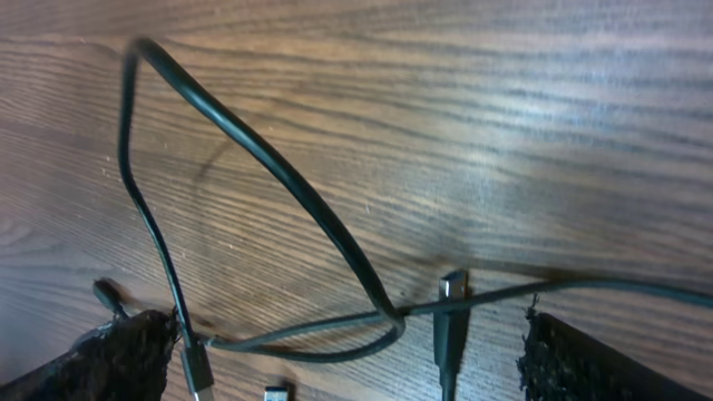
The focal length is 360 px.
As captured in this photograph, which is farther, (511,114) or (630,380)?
(511,114)

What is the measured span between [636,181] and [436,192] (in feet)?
0.23

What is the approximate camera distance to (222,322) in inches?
8.56

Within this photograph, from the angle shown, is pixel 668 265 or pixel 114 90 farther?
pixel 114 90

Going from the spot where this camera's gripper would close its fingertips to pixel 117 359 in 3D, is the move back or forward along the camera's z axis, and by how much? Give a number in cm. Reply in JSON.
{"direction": "back", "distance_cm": 2.2}

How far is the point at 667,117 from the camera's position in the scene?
0.12 meters

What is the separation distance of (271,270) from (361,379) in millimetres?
72

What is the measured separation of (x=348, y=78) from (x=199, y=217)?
0.408ft

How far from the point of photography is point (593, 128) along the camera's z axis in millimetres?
125

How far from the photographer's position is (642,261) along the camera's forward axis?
4.79 inches

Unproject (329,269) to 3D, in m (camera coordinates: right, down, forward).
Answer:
(-0.012, 0.035, 0.179)

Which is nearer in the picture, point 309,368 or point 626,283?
point 626,283

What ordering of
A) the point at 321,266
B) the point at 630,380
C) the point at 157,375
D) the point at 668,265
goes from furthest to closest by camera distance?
the point at 321,266
the point at 668,265
the point at 157,375
the point at 630,380

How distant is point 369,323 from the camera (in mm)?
171

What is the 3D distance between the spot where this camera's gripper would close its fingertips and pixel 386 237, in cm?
7.3

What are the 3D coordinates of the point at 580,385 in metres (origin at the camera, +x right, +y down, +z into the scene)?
(0.047, 0.039, 0.075)

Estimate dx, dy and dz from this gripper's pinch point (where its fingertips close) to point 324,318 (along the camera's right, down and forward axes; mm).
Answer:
(-14, 26, 88)

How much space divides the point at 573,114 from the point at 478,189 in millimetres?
42

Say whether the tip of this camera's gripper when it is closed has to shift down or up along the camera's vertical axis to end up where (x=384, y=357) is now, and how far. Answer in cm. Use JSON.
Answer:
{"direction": "down", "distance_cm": 3.9}

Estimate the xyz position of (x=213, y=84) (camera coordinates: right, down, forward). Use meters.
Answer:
(-0.080, -0.065, 0.205)

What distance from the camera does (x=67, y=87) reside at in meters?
0.28

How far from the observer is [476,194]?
145 millimetres

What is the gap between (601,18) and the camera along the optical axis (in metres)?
0.12

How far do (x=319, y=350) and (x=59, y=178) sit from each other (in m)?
0.26

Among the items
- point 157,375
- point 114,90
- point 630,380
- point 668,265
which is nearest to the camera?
point 630,380

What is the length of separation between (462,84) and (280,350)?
0.16 metres

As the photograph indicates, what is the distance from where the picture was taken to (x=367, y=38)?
16.1cm
